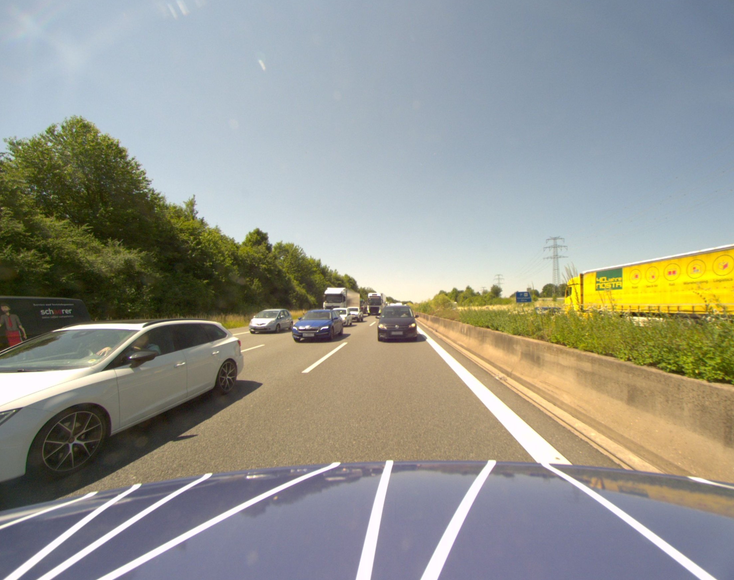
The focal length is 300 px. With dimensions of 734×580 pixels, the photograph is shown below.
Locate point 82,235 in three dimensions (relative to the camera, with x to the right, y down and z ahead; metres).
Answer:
(-16.64, -3.08, 19.51)

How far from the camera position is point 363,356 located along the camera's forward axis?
1029cm

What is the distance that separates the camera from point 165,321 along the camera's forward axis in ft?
61.9

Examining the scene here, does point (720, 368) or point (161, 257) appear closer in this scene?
point (720, 368)

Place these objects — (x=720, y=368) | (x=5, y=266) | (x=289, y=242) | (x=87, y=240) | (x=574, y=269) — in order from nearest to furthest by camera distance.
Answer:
1. (x=720, y=368)
2. (x=574, y=269)
3. (x=5, y=266)
4. (x=87, y=240)
5. (x=289, y=242)

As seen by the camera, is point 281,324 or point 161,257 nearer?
point 281,324

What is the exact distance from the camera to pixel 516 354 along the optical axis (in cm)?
620

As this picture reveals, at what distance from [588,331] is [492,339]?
11.8 feet

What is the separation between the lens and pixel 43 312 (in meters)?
7.56

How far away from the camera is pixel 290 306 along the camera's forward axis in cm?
4838

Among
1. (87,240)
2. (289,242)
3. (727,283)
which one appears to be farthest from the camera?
(289,242)

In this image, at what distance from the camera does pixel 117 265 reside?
754 inches

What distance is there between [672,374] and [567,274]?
12.6 ft

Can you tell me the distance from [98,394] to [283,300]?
48096 millimetres

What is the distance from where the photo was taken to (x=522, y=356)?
19.2 ft

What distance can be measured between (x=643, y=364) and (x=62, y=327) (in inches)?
451

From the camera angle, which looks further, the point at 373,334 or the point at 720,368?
the point at 373,334

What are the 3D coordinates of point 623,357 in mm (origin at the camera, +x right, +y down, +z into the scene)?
(3089, 812, 3347)

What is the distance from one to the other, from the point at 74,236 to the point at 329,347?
1799 cm

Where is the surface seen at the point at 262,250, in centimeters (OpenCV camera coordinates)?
(-1536, -565, 4698)

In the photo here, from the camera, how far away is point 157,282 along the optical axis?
21.5 metres

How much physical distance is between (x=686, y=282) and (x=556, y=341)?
14975 millimetres

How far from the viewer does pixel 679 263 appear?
13.7 meters
